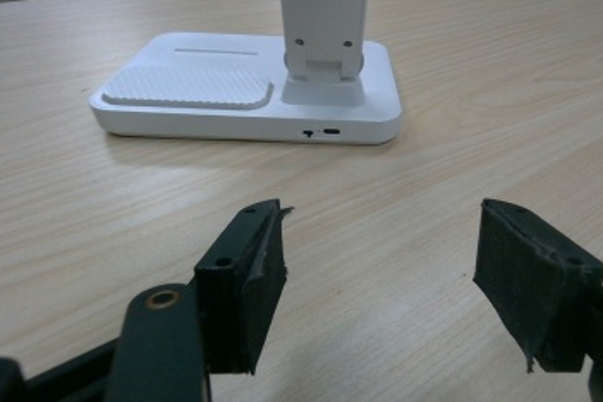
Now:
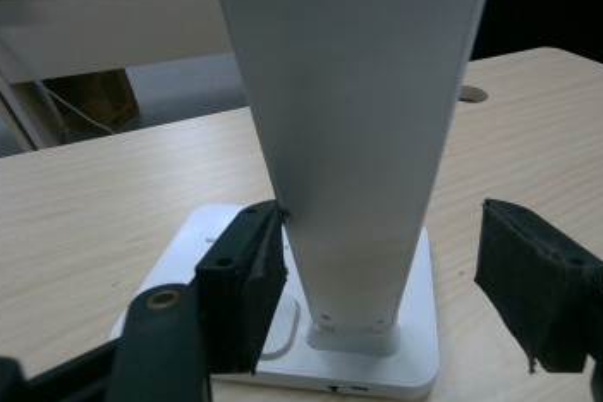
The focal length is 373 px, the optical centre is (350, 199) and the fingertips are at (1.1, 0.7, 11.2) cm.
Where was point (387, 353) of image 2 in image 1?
[355, 103]
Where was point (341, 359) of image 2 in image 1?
[313, 109]
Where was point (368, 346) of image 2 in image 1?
[338, 97]
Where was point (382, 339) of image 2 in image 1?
[350, 88]
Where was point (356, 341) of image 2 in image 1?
[327, 89]
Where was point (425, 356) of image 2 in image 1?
[388, 106]
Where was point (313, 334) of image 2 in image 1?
[287, 88]
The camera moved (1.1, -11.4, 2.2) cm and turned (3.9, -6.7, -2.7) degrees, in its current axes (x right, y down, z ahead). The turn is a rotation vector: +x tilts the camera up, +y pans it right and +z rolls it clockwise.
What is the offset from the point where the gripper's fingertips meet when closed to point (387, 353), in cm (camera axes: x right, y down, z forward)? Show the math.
In image 1: (355, 103)
Lens distortion: small
Corrected for the turn = (355, 103) rotated by (-3.9, 6.7, 2.7) degrees = (402, 130)
Parallax in y = 130 - 353 = -223 px
Pixels from centre = 130 - 199 = -69 px
Depth = (focal length * move down - pixels from centre * move ahead) / parallax = (373 * (-11.4) - (-69) * 2.2) / (-223) = (-4252.2 - (-151.8)) / (-223) = -4100.4 / (-223) = 18.4 cm
Right of the camera = (x - centre x) * depth / focal length = (387 - 350) * 18.4 / 373 = 1.8 cm
Down from the camera = (y - centre y) * depth / focal length = (353 - 199) * 18.4 / 373 = 7.6 cm
Offset = (right, down, depth) - fingertips = (1.8, 7.6, 18.4) - (1.1, 0.7, 11.2) = (0.7, 6.9, 7.2) cm
Between the fingers? no
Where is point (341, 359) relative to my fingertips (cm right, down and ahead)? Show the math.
In image 1: (313, 109)
Lens distortion: small
Corrected for the turn = (313, 109) rotated by (-3.9, 6.7, 2.7) degrees = (361, 135)
Parallax in y = 135 - 359 = -224 px
Pixels from centre = 135 - 199 = -64 px
Depth = (focal length * move down - pixels from centre * move ahead) / parallax = (373 * (-11.4) - (-64) * 2.2) / (-224) = (-4252.2 - (-140.8)) / (-224) = -4111.4 / (-224) = 18.4 cm
Right of the camera = (x - centre x) * depth / focal length = (341 - 350) * 18.4 / 373 = -0.4 cm
Down from the camera = (y - centre y) * depth / focal length = (359 - 199) * 18.4 / 373 = 7.9 cm
Offset = (right, down, depth) - fingertips = (-0.4, 7.9, 18.4) - (1.1, 0.7, 11.2) = (-1.5, 7.2, 7.2) cm
Between the fingers? no
